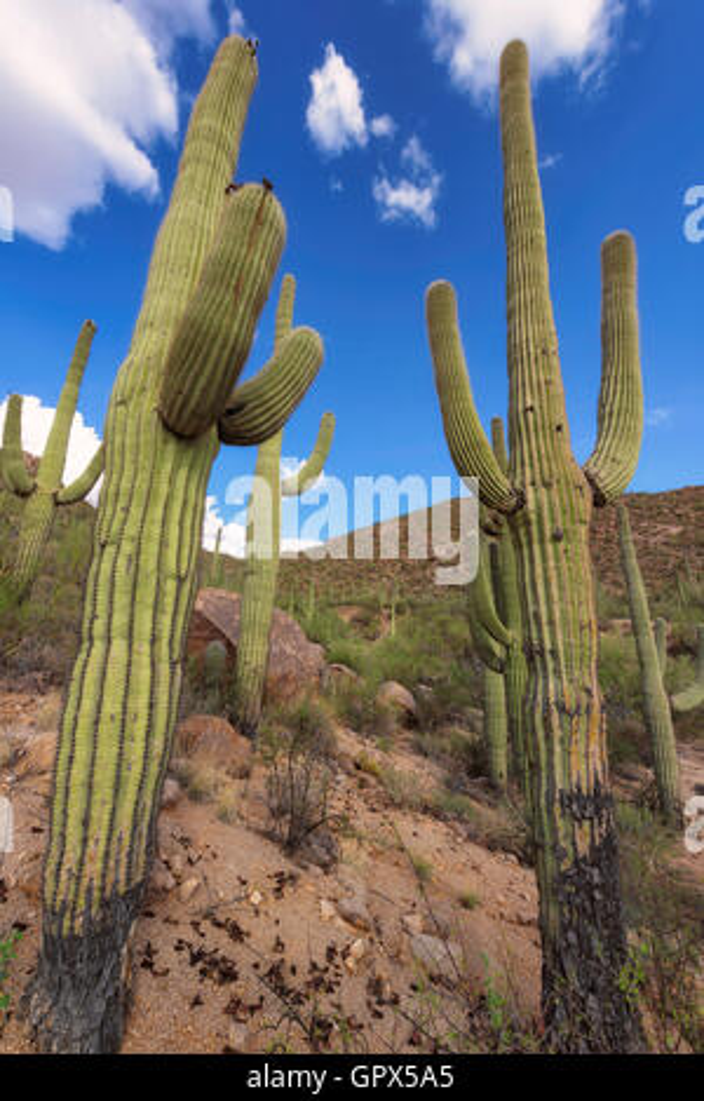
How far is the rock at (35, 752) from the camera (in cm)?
344.3
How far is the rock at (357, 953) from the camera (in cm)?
260.4
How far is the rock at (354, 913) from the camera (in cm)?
291.9
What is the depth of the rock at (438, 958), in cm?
277.8
